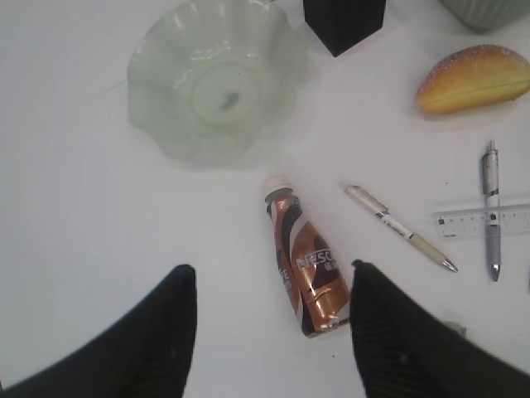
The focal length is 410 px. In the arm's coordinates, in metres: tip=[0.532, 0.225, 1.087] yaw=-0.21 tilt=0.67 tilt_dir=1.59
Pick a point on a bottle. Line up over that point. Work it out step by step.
Bottle: pixel (317, 289)
Where the gripper would land: (322, 301)
Error right in the image ≈ -0.004 m
Error up in the image ≈ 0.010 m
Image right, in the arm's axes = (cos(yaw), sin(yaw)) = (cos(-0.21), sin(-0.21)) = (0.978, -0.208)
Image up, in the arm's axes = (-sin(yaw), cos(yaw)) = (0.208, 0.978)
Move = error right × image right + error up × image up = -0.004 × (0.978, -0.208) + 0.010 × (0.208, 0.978) = (-0.002, 0.011) m
Target = tip + move = (0.532, 0.225) + (-0.002, 0.011) = (0.530, 0.236) m
Length of the move = √((-0.002)² + 0.011²) = 0.011 m
Lined up to begin with (within 0.02 m)? 0.011 < 0.02, so yes
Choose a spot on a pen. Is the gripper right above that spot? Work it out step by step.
Pen: pixel (370, 203)
Where the gripper would land: (322, 301)
Error right in the image ≈ 0.053 m
Error up in the image ≈ 0.102 m
Image right, in the arm's axes = (cos(yaw), sin(yaw)) = (cos(-0.21), sin(-0.21)) = (0.978, -0.208)
Image up, in the arm's axes = (-sin(yaw), cos(yaw)) = (0.208, 0.978)
Move = error right × image right + error up × image up = 0.053 × (0.978, -0.208) + 0.102 × (0.208, 0.978) = (0.073, 0.089) m
Target = tip + move = (0.532, 0.225) + (0.073, 0.089) = (0.605, 0.314) m
Length of the move = √(0.073² + 0.089²) = 0.115 m
Lined up (within 0.02 m)? 0.115 ≥ 0.02, so no
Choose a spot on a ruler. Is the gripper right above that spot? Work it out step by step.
Ruler: pixel (457, 224)
Where the gripper would land: (322, 301)
Error right in the image ≈ 0.140 m
Error up in the image ≈ 0.079 m
Image right, in the arm's axes = (cos(yaw), sin(yaw)) = (cos(-0.21), sin(-0.21)) = (0.978, -0.208)
Image up, in the arm's axes = (-sin(yaw), cos(yaw)) = (0.208, 0.978)
Move = error right × image right + error up × image up = 0.140 × (0.978, -0.208) + 0.079 × (0.208, 0.978) = (0.153, 0.048) m
Target = tip + move = (0.532, 0.225) + (0.153, 0.048) = (0.685, 0.273) m
Length of the move = √(0.153² + 0.048²) = 0.160 m
Lined up (within 0.02 m)? 0.160 ≥ 0.02, so no
